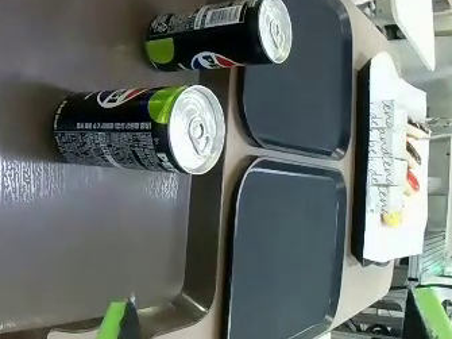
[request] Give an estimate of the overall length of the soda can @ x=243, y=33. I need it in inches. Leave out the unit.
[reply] 4.7
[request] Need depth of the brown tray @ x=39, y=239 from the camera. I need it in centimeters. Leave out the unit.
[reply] 32.2
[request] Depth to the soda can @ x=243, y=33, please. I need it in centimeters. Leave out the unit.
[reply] 34.3
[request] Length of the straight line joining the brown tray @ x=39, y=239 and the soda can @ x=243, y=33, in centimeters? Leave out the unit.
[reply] 20.8
